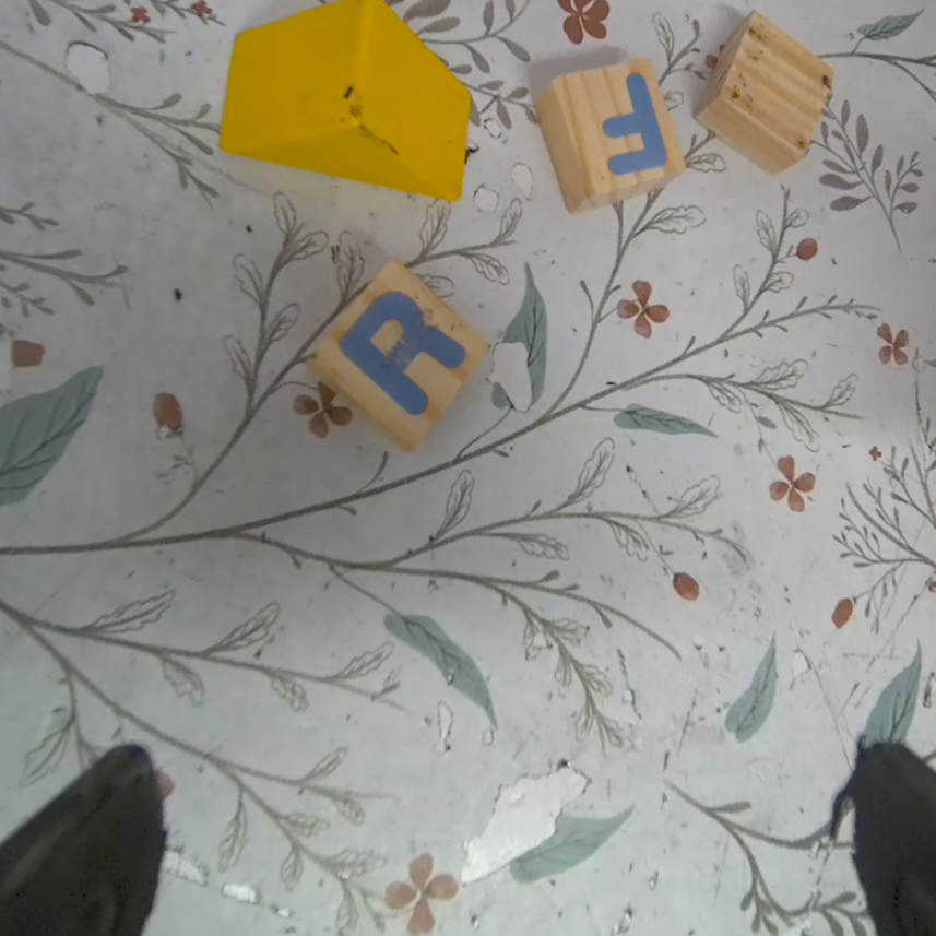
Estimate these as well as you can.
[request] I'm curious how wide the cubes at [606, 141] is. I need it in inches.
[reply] roughly 1.3 in
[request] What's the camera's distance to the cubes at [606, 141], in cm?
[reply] Depth: 18.8 cm.
